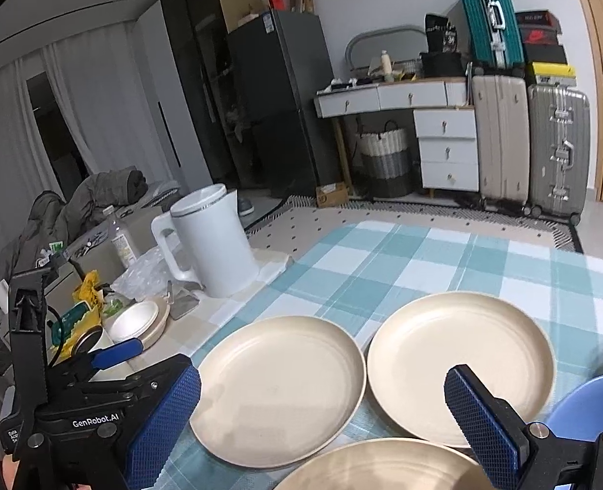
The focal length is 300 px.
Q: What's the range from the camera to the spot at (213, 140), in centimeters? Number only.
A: 301.3
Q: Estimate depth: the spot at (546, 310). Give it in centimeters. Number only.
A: 29.4
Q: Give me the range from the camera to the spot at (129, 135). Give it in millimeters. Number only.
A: 3068
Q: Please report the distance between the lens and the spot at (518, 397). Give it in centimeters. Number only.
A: 21.3
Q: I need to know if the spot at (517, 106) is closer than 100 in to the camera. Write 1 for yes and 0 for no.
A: 1
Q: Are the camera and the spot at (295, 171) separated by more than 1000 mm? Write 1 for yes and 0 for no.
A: 1
